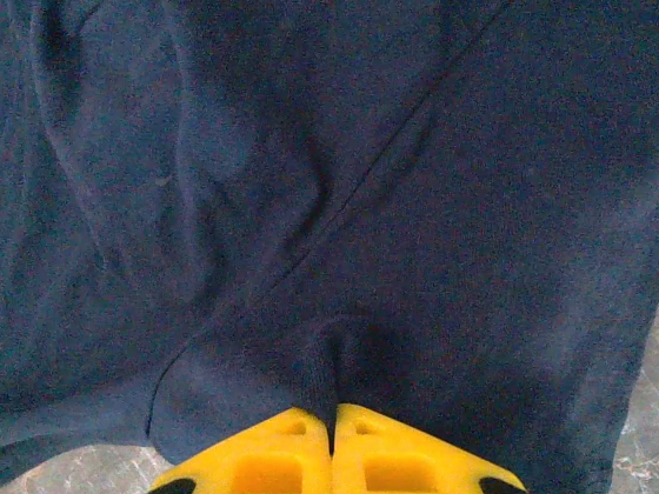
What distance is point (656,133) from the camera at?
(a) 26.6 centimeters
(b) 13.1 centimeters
(b) 13.1 centimeters
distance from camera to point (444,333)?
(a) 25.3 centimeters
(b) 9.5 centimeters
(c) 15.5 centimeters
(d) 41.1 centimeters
(c) 15.5 centimeters
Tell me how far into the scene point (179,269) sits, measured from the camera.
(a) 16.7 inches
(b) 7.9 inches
(b) 7.9 inches
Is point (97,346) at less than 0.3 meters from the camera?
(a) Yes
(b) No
(a) Yes
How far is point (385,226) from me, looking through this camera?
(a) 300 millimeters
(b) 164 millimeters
(b) 164 millimeters
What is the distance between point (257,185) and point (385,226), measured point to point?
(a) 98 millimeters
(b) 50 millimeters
(b) 50 millimeters
